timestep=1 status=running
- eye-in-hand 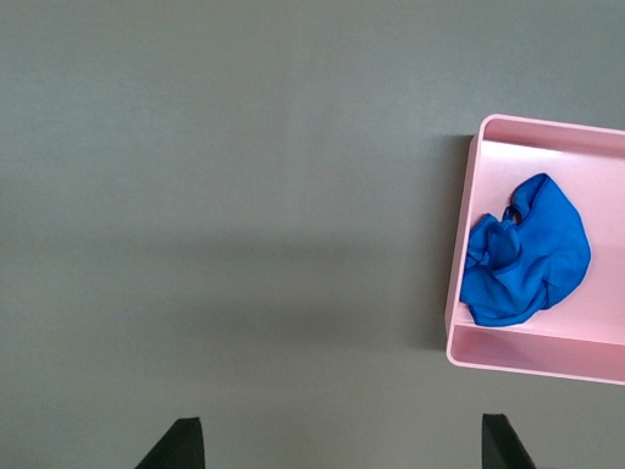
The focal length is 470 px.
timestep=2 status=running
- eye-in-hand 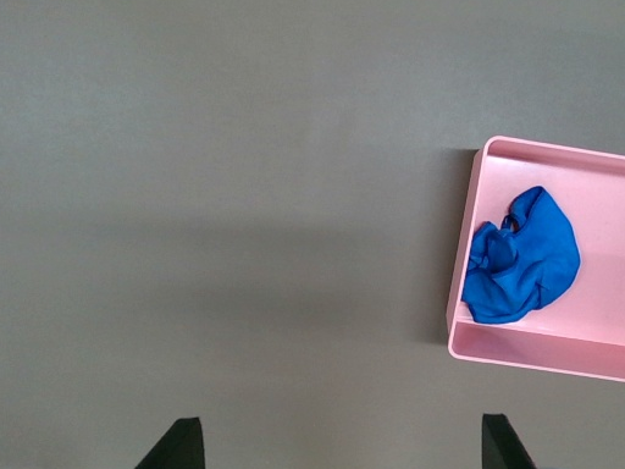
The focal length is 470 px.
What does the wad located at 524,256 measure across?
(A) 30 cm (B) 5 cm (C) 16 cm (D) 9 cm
(C)
